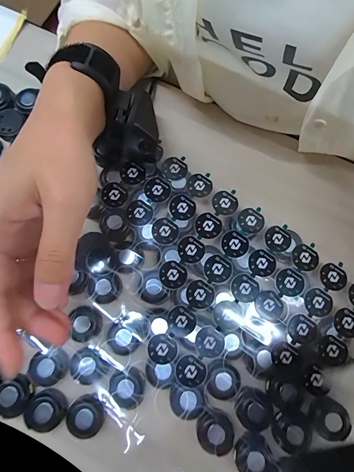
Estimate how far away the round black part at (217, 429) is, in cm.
21.8
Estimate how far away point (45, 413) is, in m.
0.217
